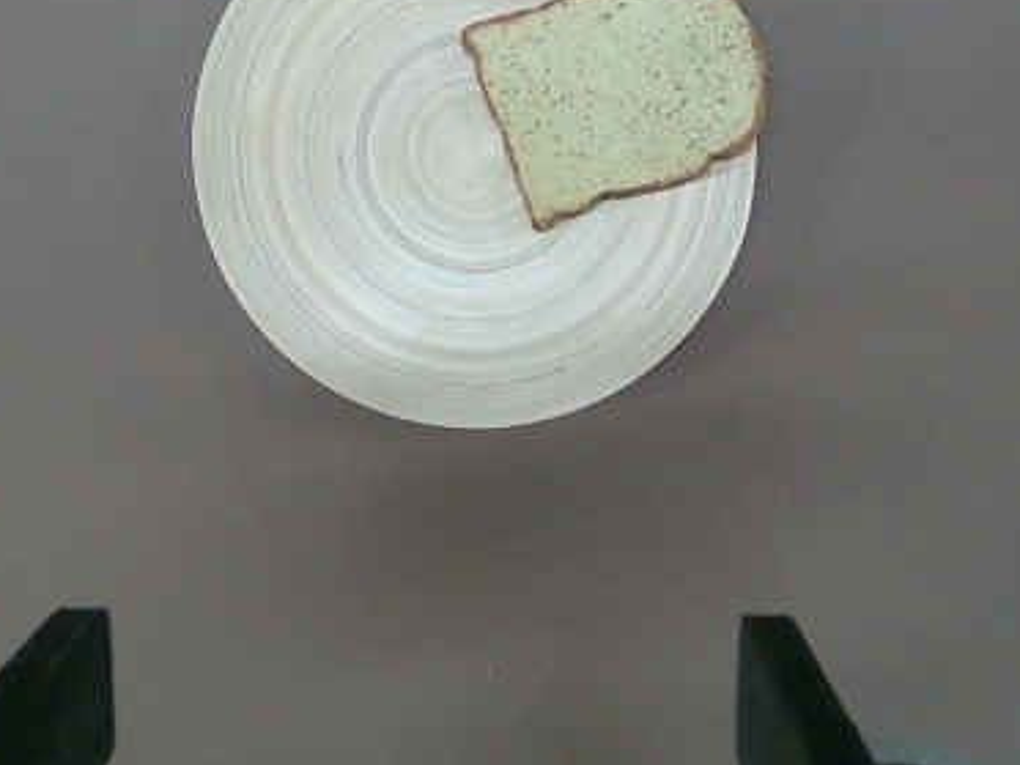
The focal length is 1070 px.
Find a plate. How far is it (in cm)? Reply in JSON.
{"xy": [382, 152], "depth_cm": 59.3}
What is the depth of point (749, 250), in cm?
59.9
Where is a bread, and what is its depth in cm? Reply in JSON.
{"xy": [618, 94], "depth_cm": 55.1}
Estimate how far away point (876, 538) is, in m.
0.616
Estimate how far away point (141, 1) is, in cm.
58.8
